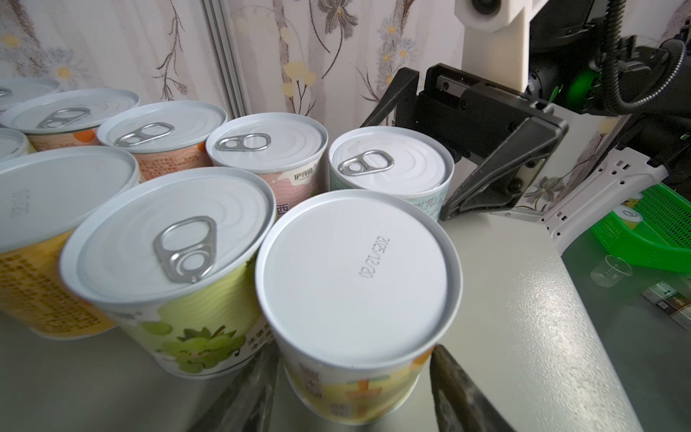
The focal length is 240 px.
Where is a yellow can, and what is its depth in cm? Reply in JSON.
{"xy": [355, 269], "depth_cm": 8.5}
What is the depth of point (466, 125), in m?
0.19
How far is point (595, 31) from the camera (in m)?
0.19
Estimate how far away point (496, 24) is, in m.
0.14
